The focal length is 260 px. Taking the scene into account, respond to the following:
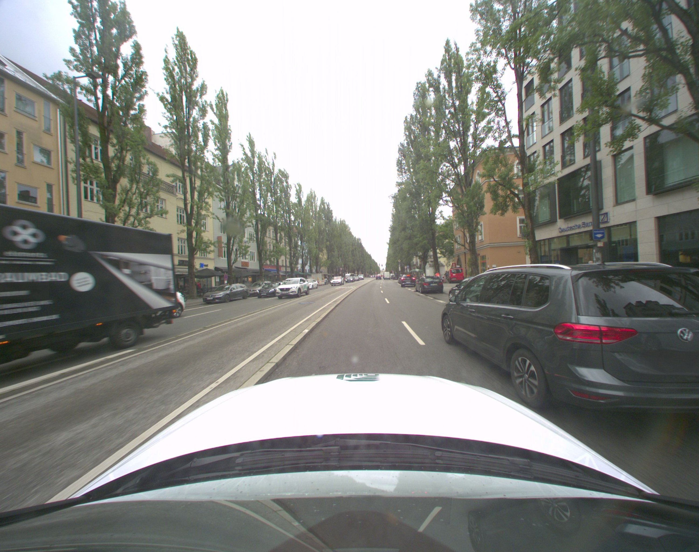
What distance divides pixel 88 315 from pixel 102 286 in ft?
2.34

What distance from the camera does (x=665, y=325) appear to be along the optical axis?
6.92 ft

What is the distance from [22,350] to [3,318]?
0.99 metres

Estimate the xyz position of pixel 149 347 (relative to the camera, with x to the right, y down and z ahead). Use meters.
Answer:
(-4.80, 1.70, 6.13)

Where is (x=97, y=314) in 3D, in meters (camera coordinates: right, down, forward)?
(-5.95, 0.92, 6.05)

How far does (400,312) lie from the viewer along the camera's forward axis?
35.3 feet

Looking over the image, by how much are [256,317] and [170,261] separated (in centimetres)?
349

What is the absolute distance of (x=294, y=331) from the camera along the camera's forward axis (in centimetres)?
685

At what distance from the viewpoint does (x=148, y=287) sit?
24.4 ft

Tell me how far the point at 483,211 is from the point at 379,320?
19.9 metres

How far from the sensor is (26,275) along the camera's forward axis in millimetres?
4882

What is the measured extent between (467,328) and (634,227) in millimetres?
19372

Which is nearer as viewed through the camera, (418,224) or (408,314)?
(408,314)

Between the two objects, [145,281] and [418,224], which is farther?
[418,224]

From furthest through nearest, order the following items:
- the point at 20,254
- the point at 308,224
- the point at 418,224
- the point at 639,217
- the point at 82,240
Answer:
1. the point at 308,224
2. the point at 418,224
3. the point at 639,217
4. the point at 82,240
5. the point at 20,254

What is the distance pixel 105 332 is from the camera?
6.61 m

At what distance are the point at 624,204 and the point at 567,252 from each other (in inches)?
193

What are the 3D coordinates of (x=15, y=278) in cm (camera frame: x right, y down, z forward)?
(-618, 7, 477)

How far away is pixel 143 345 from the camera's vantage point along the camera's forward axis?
23.3 feet

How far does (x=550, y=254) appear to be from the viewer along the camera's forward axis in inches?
855

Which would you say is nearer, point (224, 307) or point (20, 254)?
point (20, 254)

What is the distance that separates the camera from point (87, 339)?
6.72 m

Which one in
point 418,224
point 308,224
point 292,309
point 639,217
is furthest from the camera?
point 308,224
